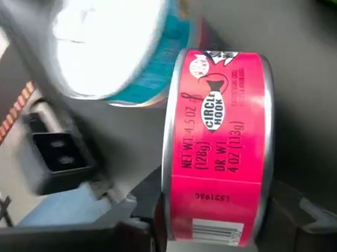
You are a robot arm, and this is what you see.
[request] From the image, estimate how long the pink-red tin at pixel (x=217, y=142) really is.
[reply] About 0.068 m
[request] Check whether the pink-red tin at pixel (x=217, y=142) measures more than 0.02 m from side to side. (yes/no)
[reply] Yes
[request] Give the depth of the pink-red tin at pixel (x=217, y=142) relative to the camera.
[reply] About 0.073 m
